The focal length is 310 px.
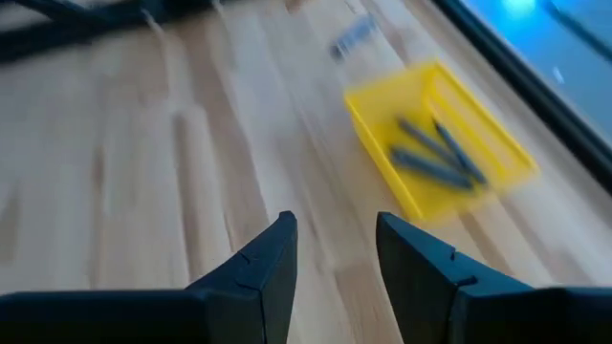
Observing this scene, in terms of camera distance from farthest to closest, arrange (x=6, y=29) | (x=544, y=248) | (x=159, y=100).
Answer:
(x=6, y=29) → (x=159, y=100) → (x=544, y=248)

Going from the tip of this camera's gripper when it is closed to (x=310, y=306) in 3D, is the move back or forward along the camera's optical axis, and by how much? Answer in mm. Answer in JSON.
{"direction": "forward", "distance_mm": 165}

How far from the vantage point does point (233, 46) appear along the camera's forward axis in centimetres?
45.8

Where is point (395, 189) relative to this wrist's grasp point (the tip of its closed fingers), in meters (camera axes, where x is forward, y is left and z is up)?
(0.189, -0.069, 0.002)

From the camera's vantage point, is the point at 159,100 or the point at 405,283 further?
the point at 159,100

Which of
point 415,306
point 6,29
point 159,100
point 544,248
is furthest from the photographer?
point 6,29

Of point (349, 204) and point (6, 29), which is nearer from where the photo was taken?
point (349, 204)

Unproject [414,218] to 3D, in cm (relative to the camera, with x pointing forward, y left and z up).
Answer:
(28.4, -9.4, -4.2)

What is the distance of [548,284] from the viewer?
0.864ft

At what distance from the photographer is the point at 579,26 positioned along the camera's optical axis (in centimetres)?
40.9

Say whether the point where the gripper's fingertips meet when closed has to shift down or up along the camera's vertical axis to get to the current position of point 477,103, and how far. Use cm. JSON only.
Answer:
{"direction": "up", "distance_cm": 8.4}

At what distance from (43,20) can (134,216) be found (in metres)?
0.429

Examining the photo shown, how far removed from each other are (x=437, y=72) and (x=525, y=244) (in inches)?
7.45

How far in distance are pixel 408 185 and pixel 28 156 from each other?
0.469 m

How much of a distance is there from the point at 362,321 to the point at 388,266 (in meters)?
0.200

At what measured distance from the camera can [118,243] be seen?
1.057 feet

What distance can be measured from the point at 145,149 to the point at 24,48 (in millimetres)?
319

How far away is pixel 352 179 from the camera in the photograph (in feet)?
1.088

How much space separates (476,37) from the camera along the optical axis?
407mm

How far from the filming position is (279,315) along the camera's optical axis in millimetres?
74

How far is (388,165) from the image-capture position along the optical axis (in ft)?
0.902

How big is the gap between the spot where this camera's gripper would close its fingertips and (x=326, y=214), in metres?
0.207

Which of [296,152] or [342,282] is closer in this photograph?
[342,282]

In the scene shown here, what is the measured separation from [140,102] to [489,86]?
0.452 m

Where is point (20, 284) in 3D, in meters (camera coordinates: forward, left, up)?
(0.310, 0.294, -0.113)

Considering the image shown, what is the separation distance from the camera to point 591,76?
0.362 meters

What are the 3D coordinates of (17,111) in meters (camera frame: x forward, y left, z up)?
(0.435, 0.417, 0.086)
